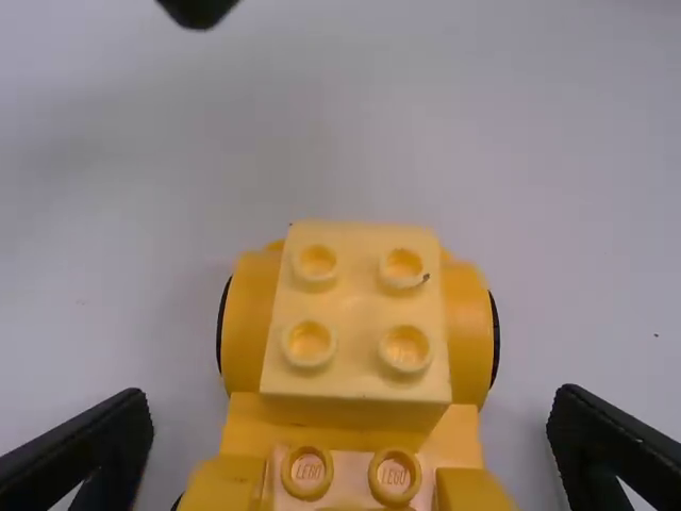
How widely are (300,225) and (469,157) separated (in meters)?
0.100

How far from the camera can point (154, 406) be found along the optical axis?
4.10 inches

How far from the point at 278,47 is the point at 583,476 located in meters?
0.213

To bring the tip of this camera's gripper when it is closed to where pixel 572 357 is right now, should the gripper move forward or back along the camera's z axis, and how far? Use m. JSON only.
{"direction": "forward", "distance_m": 0.020}

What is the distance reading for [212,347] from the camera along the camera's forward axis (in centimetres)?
11.4

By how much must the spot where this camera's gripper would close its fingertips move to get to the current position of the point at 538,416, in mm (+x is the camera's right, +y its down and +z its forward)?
(48, 6, 10)

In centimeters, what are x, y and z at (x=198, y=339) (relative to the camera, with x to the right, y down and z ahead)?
(-4.2, 2.2, 11.5)

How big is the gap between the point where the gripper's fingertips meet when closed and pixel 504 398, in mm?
42

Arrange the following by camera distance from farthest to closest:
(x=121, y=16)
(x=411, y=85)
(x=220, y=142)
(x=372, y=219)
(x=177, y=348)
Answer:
(x=121, y=16), (x=411, y=85), (x=220, y=142), (x=372, y=219), (x=177, y=348)

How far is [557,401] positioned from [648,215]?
94mm

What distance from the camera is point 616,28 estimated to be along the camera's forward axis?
229mm

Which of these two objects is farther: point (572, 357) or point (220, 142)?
point (220, 142)

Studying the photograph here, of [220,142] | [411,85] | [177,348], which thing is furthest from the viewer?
[411,85]

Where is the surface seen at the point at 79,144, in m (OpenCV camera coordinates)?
(-0.107, -0.045, 0.162)

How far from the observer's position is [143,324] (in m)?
0.117

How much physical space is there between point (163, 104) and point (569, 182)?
0.169 metres

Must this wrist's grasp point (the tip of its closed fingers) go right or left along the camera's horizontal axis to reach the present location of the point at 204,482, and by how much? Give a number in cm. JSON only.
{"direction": "left", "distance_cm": 2.4}

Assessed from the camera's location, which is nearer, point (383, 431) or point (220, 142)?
point (383, 431)

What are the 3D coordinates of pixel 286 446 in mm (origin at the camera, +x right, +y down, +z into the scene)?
(-12, 36, 79)

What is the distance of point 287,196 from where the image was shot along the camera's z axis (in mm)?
148

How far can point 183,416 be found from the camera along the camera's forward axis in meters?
0.103

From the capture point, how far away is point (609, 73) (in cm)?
20.1

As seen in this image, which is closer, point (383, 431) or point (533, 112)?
point (383, 431)

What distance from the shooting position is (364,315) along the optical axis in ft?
0.253

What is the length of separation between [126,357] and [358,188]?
0.298 feet

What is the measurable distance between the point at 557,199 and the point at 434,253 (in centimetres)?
9.0

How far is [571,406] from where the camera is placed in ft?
0.283
